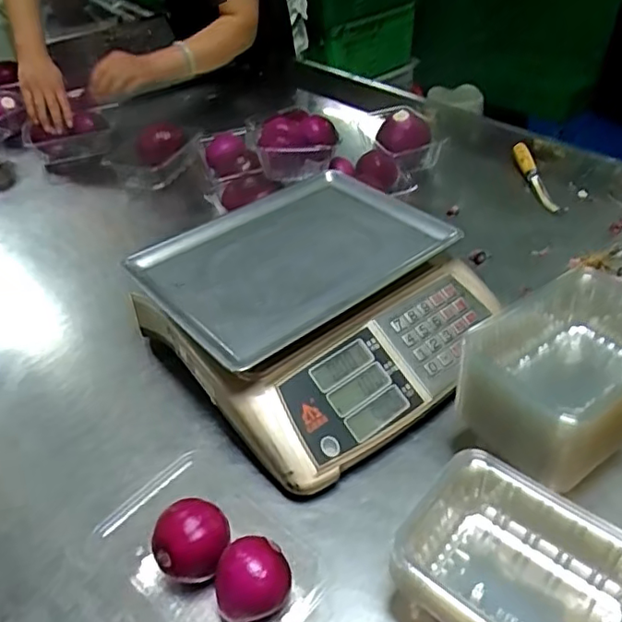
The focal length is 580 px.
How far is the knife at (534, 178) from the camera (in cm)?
105.9
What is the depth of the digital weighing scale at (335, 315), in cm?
72.6
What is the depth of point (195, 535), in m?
0.472
